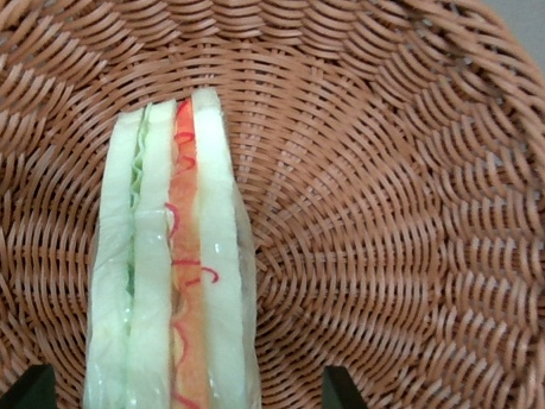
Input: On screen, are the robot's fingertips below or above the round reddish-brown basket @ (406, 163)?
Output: In the picture, the robot's fingertips are below the round reddish-brown basket @ (406, 163).
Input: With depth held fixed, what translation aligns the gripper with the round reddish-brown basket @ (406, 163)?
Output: The planar move that aligns the end effector with the round reddish-brown basket is 9.8 centimetres to the right and 7.2 centimetres up.
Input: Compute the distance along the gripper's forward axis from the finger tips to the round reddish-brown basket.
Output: Only counting the approach direction, the round reddish-brown basket is forward of the fingertip plane by 6.7 centimetres.
